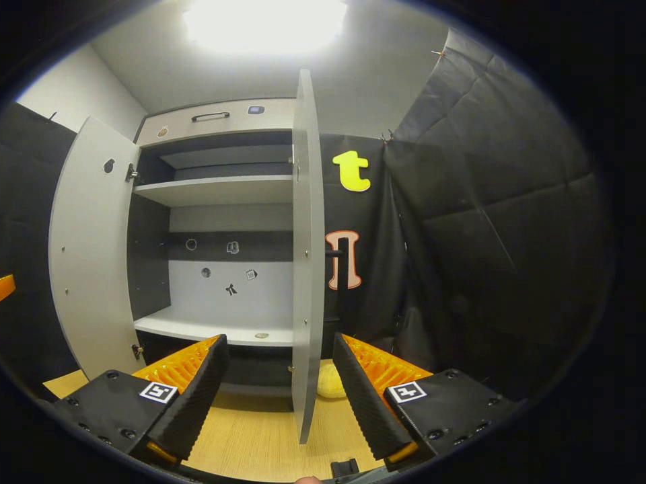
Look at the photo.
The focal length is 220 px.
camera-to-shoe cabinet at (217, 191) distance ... 57cm
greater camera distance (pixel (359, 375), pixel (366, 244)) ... pixel (366, 244)
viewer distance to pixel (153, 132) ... 41cm
